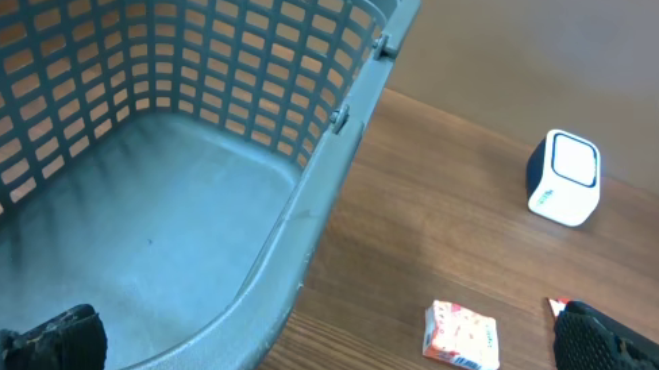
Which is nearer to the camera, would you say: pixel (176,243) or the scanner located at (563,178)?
pixel (176,243)
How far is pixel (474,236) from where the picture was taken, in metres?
0.587
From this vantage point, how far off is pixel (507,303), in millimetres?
522
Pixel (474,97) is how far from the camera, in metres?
0.775
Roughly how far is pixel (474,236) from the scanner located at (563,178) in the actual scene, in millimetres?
169
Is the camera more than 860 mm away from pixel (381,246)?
nope
